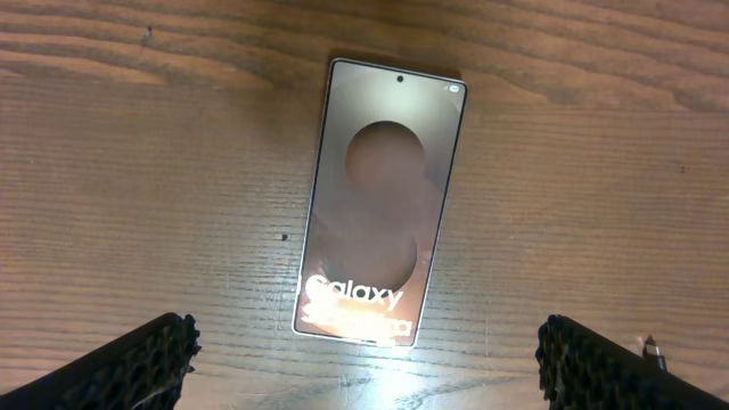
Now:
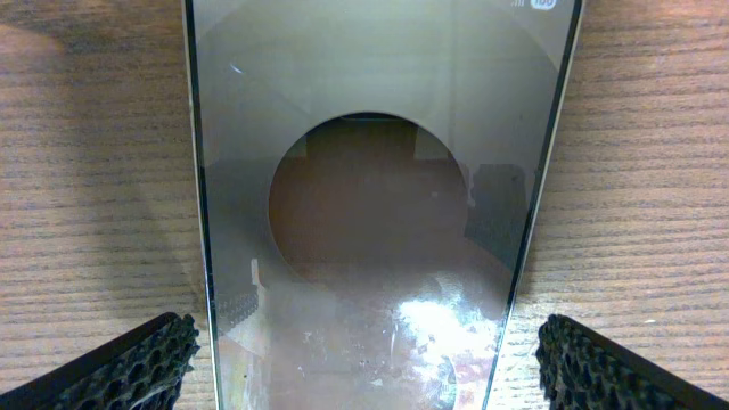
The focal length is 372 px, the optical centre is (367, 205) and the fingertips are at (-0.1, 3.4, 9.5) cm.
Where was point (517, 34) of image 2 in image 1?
[442, 101]
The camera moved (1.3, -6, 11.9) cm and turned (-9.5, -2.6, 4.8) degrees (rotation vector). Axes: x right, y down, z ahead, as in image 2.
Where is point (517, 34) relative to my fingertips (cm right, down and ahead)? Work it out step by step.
Same point in image 1: (442, 101)
Lens distortion: too large to triangulate
Estimated depth ≈ 8.1 cm
Right of the camera = (x - centre x) · depth / focal length = (517 - 367) · 8.1 / 372 = 3.3 cm
Down from the camera = (y - centre y) · depth / focal length = (34 - 205) · 8.1 / 372 = -3.7 cm
From the fingertips = (right, down, depth) - fingertips = (3.3, -3.7, 8.1) - (-0.1, 3.4, 9.5) = (3.4, -7.1, -1.4) cm
Is that point where the fingertips would close? no
